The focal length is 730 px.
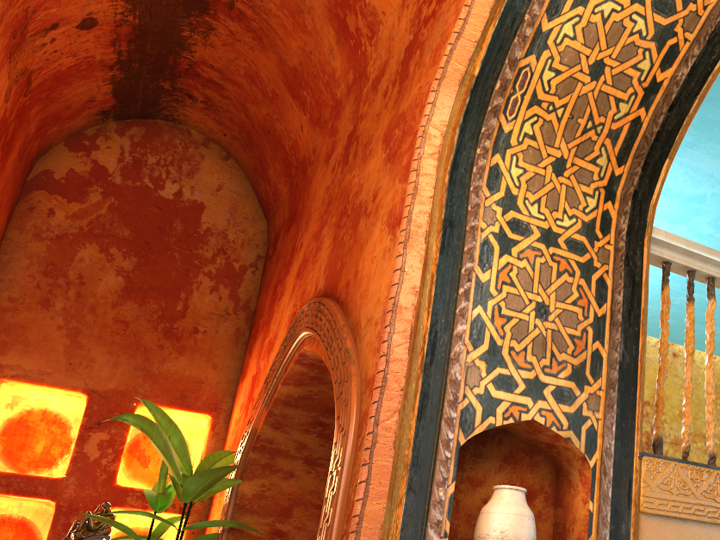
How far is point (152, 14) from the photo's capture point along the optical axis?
6.08 metres

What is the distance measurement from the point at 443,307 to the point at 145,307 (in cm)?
461

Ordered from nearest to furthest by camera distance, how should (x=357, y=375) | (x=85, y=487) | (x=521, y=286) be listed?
(x=521, y=286)
(x=357, y=375)
(x=85, y=487)

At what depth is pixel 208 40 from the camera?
6393 mm

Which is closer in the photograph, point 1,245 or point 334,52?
point 334,52

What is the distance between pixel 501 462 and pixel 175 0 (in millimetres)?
4456

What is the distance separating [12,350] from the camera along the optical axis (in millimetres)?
6548

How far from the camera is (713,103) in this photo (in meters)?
4.53

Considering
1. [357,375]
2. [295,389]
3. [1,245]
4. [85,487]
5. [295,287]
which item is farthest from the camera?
[1,245]

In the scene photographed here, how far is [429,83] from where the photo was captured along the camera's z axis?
356 centimetres

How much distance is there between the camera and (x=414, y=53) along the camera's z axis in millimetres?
3976

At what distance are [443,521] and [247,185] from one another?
5.49m

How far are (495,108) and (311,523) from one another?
143 inches

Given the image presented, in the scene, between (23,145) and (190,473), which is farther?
(23,145)

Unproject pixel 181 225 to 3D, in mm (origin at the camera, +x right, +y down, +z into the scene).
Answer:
(-1610, -393, 7315)

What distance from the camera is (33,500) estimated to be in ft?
21.5

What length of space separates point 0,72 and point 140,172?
7.03ft

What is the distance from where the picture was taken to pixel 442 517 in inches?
103

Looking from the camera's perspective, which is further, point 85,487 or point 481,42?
point 85,487

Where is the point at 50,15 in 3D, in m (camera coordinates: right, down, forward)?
(-2.00, -1.65, 5.53)

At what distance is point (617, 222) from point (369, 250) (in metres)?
1.23

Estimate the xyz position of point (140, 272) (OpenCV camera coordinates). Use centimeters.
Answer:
(-189, 4, 706)

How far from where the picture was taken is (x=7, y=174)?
627 cm
